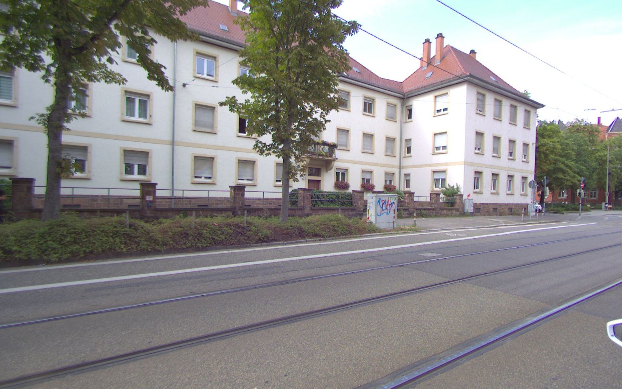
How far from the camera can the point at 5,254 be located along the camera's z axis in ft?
20.8

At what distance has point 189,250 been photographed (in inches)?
314

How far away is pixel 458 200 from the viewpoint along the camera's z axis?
79.6 ft

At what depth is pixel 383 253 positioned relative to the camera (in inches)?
315

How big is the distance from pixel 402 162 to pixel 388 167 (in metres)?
1.52

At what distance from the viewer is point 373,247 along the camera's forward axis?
339 inches

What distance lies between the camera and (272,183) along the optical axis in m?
21.9

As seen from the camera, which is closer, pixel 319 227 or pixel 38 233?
pixel 38 233

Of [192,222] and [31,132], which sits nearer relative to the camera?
[192,222]

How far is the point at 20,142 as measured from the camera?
1459cm

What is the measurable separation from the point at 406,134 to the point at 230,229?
22963 millimetres

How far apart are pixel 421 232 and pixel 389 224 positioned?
6.26 feet

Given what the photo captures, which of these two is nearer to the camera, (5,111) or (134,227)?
(134,227)

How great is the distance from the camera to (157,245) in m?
7.92

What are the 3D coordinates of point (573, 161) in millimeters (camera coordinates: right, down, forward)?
(39543, -5131, 48444)

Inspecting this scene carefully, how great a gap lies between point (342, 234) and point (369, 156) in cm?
1671

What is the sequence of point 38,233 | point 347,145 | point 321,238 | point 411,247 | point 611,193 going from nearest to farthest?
point 38,233 < point 411,247 < point 321,238 < point 347,145 < point 611,193

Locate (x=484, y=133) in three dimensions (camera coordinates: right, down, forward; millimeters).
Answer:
(14034, -4966, 26114)

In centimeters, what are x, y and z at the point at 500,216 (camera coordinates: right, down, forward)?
(1368, 138, 2334)

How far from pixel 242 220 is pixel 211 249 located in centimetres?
199

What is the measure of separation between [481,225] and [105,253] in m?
16.8

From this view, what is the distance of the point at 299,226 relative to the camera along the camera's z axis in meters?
10.8

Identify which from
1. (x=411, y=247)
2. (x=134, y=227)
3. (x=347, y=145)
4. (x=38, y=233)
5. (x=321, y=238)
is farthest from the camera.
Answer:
(x=347, y=145)
